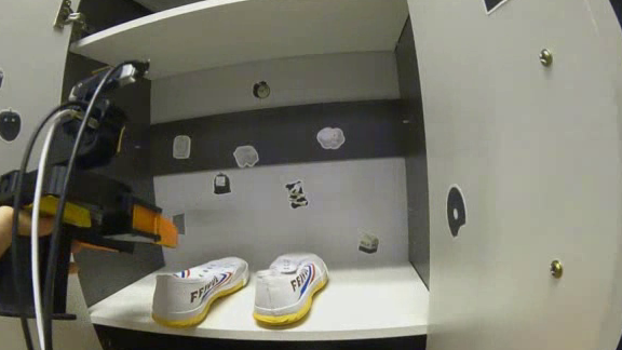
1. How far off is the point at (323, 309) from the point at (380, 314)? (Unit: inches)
That's roughly 3.1 in.
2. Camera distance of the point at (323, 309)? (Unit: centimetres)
About 41.8 cm from the camera.
